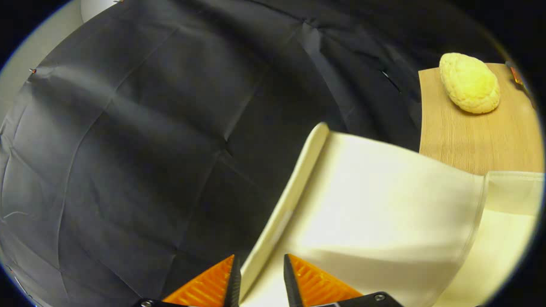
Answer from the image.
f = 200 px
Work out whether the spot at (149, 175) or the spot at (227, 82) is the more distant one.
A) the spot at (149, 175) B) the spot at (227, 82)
B
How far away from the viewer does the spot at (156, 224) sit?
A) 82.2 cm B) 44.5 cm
B
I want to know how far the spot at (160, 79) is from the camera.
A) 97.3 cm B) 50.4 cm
B
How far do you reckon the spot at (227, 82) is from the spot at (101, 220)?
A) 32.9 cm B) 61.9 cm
B
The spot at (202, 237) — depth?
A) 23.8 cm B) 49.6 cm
B
